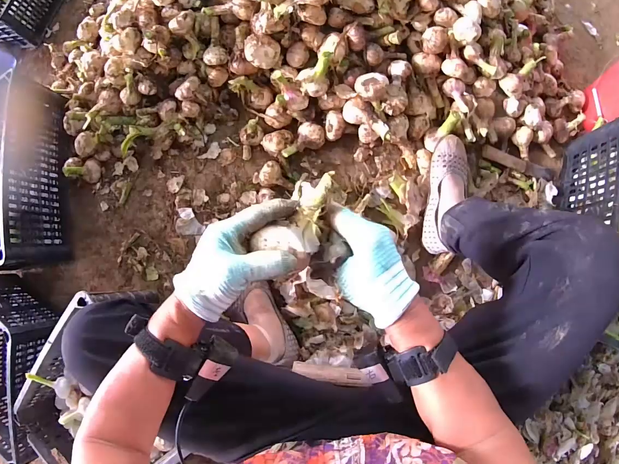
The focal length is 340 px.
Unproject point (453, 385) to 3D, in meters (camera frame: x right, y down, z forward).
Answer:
(0.132, 0.140, 0.265)

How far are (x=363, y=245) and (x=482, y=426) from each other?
20.6 cm

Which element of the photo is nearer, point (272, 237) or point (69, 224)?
point (272, 237)

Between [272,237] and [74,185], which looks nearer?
[272,237]

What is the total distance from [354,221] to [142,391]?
24.6cm

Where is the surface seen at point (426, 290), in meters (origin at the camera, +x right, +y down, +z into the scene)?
(0.237, 0.119, 0.647)

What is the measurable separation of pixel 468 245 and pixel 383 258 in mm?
258

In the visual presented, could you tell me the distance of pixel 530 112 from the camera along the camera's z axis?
57.0 centimetres

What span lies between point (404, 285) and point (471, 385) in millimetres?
119

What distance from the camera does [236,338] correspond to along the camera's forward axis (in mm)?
476

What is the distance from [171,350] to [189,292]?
0.058 metres

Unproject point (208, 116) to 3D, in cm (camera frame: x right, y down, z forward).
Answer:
(-20.5, -23.4, 63.8)

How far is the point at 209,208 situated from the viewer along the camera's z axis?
65.5cm

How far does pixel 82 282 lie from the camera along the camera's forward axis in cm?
65.1

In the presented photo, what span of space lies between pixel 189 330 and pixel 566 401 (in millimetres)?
761

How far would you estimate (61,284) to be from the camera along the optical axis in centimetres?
64.1

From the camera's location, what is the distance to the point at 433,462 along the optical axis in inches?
9.08

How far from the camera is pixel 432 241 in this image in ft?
1.950

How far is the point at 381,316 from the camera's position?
29.0cm

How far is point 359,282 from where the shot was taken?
29.4cm
